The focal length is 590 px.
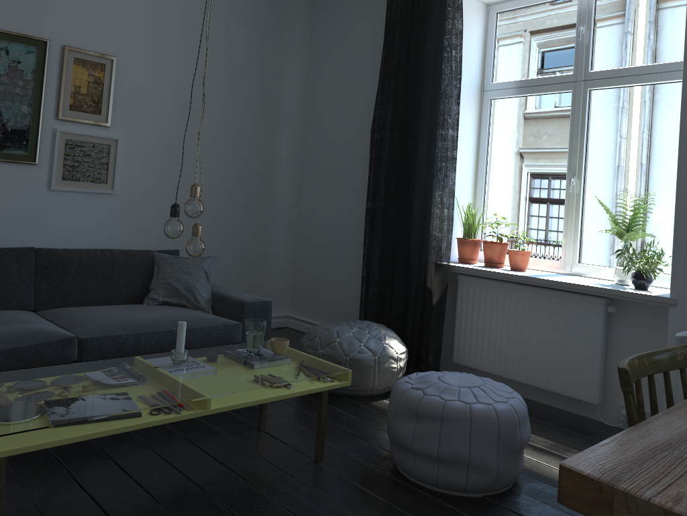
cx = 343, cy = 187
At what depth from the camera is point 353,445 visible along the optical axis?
9.01ft

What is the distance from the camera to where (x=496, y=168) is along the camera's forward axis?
4414mm

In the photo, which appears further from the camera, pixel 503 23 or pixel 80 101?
pixel 503 23

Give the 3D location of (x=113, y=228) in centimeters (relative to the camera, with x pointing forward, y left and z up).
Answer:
(419, 163, -29)

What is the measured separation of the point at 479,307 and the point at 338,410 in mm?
1229

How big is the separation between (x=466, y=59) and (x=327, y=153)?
4.64 feet

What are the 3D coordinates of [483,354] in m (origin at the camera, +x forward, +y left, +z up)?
(3.84, -0.91, -1.08)

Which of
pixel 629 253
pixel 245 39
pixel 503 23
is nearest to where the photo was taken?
pixel 629 253

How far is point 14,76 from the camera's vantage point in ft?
12.3

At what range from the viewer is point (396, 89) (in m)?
4.36

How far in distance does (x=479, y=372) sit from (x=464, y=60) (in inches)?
87.7

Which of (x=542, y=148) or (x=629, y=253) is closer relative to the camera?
(x=629, y=253)

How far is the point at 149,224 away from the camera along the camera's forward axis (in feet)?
14.4

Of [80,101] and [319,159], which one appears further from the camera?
[319,159]

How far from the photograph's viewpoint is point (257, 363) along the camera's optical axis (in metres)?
10.6

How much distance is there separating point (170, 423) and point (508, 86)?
319cm

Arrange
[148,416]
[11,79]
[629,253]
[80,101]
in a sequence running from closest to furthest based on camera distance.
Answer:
[148,416] → [629,253] → [11,79] → [80,101]

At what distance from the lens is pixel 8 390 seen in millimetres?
9584

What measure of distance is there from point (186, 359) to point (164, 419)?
0.51m

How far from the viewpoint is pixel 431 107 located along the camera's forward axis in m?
4.11

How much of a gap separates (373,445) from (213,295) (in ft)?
5.08

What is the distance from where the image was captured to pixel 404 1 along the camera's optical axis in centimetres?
437

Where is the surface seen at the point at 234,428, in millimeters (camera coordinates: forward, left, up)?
(2834, 523, -1157)
